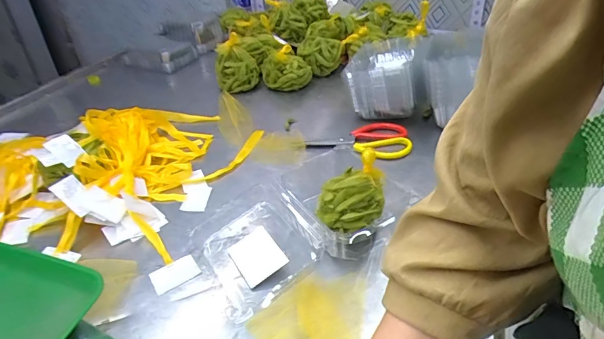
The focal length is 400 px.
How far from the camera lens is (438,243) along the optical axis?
331 millimetres

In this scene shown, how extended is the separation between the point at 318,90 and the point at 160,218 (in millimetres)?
506

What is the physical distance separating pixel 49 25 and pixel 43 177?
1.217 meters

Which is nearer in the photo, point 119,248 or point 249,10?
point 119,248

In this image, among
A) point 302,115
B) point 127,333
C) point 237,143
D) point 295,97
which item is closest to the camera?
point 127,333

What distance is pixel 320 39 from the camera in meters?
0.980

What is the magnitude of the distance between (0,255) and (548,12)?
1.678 feet

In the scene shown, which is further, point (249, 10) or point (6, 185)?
point (249, 10)

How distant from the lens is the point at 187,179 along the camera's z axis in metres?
0.692

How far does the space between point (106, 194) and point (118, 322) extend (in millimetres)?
198

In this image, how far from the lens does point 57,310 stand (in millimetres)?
367

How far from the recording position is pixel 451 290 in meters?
0.306

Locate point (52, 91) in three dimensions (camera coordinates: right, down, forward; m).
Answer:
(-0.578, -0.181, 0.926)

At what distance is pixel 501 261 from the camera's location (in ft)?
1.008

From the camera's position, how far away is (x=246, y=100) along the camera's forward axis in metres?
0.909

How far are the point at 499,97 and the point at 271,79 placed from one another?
0.762 meters

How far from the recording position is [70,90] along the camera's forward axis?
3.138 feet

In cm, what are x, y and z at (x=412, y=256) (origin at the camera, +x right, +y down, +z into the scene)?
(9.3, 7.3, 33.6)

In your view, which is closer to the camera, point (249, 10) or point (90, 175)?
point (90, 175)

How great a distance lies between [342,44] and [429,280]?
0.795 m

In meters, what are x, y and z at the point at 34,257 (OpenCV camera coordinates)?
(-0.273, 0.090, 0.407)

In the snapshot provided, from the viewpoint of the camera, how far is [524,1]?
7.30 inches

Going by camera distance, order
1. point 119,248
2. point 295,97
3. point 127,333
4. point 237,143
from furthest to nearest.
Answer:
point 295,97 > point 237,143 > point 119,248 > point 127,333
